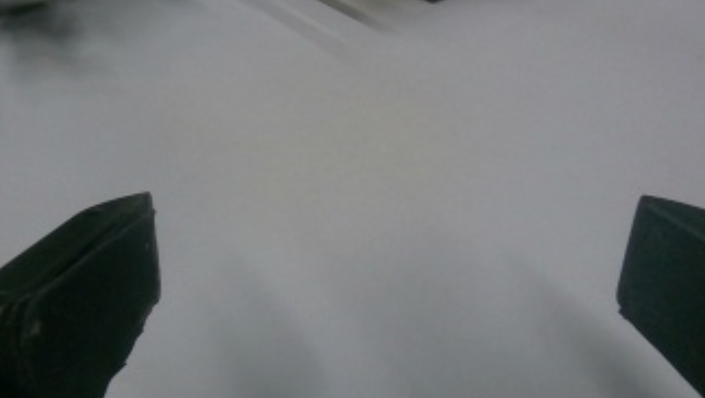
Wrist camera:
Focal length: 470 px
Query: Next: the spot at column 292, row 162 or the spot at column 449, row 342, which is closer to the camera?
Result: the spot at column 449, row 342
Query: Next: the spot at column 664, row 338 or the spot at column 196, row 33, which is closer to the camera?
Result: the spot at column 664, row 338
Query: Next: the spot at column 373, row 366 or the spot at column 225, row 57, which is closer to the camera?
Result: the spot at column 373, row 366
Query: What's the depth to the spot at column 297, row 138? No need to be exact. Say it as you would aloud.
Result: two hundred thirty-one millimetres
